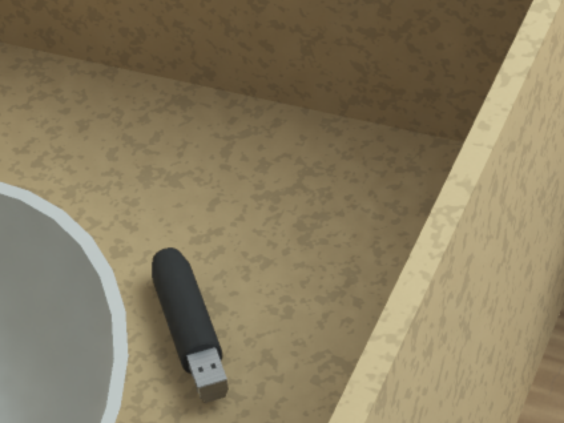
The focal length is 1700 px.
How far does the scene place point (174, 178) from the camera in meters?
0.519

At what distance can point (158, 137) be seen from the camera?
533 millimetres

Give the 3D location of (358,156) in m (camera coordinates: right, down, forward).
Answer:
(0.023, -0.017, 0.520)

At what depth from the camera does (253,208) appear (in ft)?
1.666

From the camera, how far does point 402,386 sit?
32.1 centimetres

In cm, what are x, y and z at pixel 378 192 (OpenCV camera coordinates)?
(2.9, -0.6, 50.8)

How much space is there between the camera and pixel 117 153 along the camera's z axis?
530 mm

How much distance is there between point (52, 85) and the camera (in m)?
0.555

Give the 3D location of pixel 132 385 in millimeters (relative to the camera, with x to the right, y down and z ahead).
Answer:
(-41, 47, 463)

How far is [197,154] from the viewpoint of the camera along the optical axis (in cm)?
52.6

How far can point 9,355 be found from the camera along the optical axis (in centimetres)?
38.7

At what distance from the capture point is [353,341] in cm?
46.8
